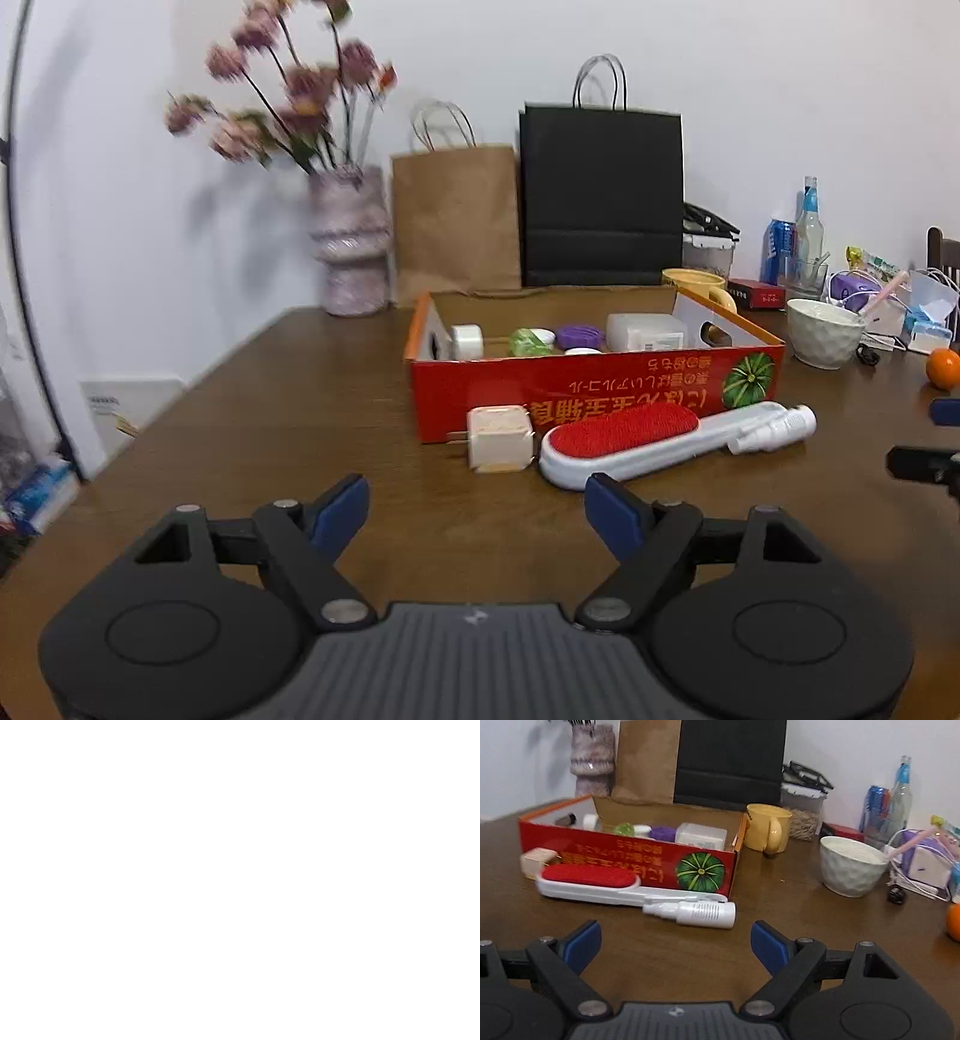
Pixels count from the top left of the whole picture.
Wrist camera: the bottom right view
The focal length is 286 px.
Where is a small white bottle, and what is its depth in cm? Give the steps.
Location: (696, 913)
Opposite edges: (642, 911), (735, 915)
Apparent size = sqrt((735 - 642)^2 + (915 - 911)^2) = 93 px
Physical size ≈ 9.9 cm
Depth = focal length * physical size / apparent size = 286 * 9.9 / 93 = 30.4 cm
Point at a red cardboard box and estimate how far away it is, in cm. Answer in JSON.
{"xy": [638, 859], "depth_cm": 35.1}
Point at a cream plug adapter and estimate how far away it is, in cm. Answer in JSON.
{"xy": [536, 863], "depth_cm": 35.2}
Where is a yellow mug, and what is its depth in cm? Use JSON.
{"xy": [769, 828], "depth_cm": 50.8}
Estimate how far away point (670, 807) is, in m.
0.552
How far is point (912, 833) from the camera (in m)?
0.450
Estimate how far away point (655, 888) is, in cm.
33.1
